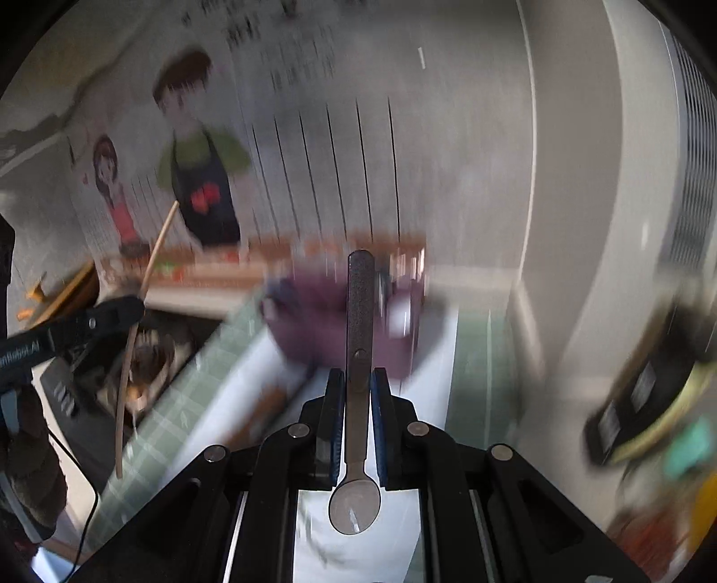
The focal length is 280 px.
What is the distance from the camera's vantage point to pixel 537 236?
28.6 centimetres

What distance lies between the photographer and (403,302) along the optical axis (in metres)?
0.319

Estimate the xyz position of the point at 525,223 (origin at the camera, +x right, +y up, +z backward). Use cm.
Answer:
(23.1, 11.1, -31.6)

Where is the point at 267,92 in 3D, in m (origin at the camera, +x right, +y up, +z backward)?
(-0.126, 0.299, -0.289)

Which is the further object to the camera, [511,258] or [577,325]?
[511,258]

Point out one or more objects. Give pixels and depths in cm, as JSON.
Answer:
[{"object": "spoon", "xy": [357, 404], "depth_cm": 10.6}, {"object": "purple holder", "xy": [323, 323], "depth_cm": 28.5}]

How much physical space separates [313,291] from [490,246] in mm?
257

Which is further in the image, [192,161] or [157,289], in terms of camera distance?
[157,289]

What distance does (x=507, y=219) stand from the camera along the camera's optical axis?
322mm

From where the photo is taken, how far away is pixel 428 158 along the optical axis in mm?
307

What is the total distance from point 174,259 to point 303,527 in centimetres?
62.8

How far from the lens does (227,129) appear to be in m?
0.337

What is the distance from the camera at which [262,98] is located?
297 mm

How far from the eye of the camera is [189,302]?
0.550 m

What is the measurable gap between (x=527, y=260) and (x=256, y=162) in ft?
1.401

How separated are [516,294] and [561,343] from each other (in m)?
0.157

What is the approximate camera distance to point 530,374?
25.3cm

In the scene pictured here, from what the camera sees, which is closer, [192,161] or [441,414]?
[441,414]
